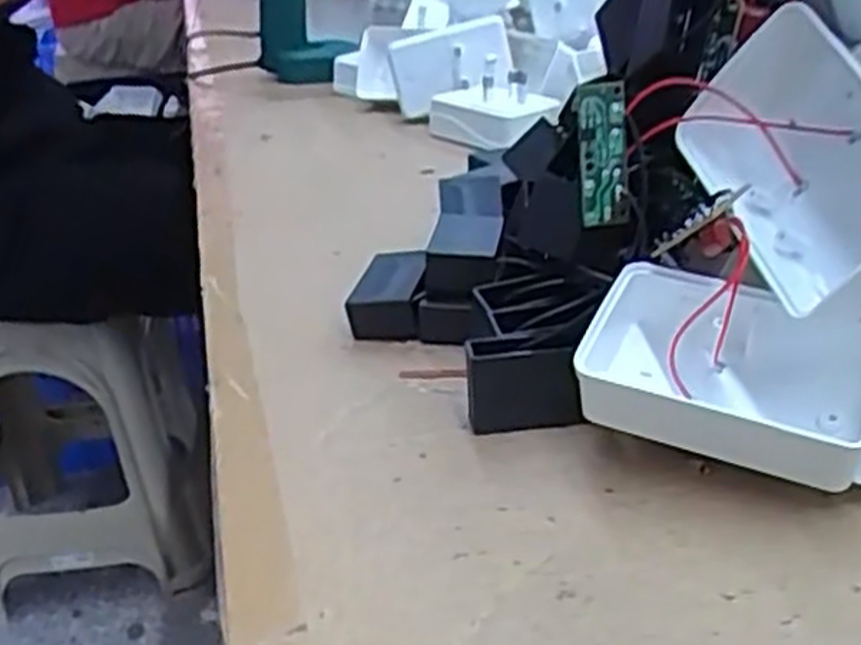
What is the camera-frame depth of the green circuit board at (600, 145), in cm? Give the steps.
Edge pixels: (597, 81), (605, 226)
Real span parallel to the image plane ≈ 4.9 cm
Span in pixels = √((605 − 597)² + (226 − 81)²) = 145 px
Focal length ≈ 990 px
Depth = focal length × real span / span in pixels = 990 × 4.9 / 145 = 33.5 cm
